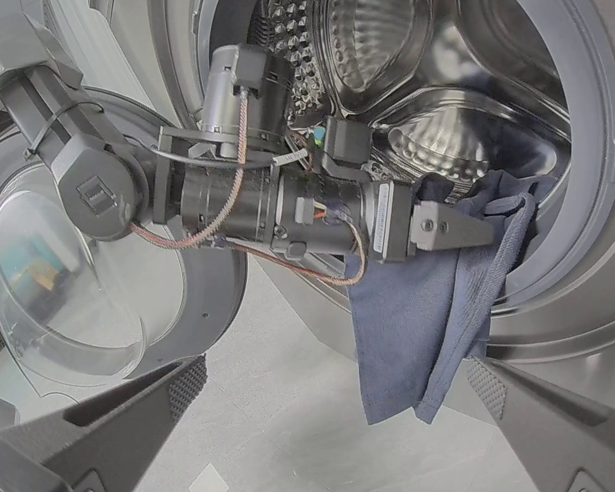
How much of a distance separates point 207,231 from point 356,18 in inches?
17.65

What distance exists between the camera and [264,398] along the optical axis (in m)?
0.61

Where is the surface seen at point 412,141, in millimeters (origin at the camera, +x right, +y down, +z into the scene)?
(191, -191, 472)

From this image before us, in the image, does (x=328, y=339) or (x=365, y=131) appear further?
(x=328, y=339)

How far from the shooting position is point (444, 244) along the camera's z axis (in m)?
0.16

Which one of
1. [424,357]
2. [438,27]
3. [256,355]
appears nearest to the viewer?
[424,357]

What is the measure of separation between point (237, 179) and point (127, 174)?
0.06 meters

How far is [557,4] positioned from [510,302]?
7.14 inches

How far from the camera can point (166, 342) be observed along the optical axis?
1.333 ft

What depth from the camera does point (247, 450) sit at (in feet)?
1.72

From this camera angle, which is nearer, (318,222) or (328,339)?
(318,222)

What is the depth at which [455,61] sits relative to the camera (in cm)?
30.3

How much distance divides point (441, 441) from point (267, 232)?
1.529ft

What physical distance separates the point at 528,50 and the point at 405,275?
33.0 cm

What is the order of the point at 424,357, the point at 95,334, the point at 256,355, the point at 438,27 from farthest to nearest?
the point at 256,355, the point at 95,334, the point at 438,27, the point at 424,357

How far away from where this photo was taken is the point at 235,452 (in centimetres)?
53.2

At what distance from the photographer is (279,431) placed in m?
0.53

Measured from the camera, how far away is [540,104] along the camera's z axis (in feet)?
0.89

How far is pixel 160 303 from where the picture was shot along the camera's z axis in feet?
1.25

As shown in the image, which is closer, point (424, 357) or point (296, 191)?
point (296, 191)

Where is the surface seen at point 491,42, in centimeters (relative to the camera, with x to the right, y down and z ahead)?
(22.8, -25.3, 25.4)

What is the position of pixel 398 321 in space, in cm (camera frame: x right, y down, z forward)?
(6.5, 5.6, 19.6)

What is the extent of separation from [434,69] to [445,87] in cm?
3.2
